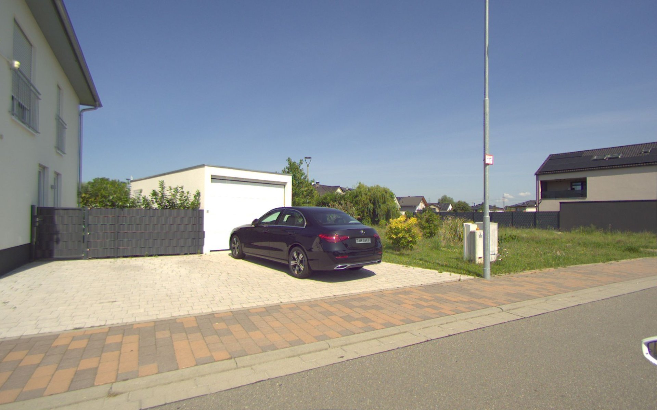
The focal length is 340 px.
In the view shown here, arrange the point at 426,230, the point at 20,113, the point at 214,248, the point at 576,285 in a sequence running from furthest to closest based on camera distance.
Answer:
the point at 426,230, the point at 214,248, the point at 20,113, the point at 576,285

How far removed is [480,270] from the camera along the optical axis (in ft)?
24.2

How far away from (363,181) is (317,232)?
48505 millimetres

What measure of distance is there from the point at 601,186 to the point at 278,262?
137 ft

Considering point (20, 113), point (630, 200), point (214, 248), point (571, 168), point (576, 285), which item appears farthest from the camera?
point (571, 168)

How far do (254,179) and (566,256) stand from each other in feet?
32.1

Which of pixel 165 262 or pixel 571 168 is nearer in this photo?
pixel 165 262

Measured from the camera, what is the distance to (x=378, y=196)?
5054 cm

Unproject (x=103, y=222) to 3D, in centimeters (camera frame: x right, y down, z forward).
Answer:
(-587, 37, 869)

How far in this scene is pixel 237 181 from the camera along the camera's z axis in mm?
10823

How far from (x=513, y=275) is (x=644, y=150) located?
41155mm

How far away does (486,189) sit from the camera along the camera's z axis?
7.39 meters

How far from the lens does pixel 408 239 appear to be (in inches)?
471

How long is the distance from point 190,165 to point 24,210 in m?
3.97

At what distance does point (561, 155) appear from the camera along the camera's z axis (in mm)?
41592

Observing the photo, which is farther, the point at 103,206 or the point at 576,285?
the point at 103,206

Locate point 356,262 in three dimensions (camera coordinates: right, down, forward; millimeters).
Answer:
(505, 1080, 6829)

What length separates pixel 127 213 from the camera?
8.90m

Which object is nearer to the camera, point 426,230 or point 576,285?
point 576,285

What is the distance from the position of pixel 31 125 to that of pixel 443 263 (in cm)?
1064

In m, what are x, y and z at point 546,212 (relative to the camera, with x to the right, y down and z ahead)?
(24.52, 0.51, 38.32)

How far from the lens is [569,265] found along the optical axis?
892 centimetres

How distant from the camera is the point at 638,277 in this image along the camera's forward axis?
752cm
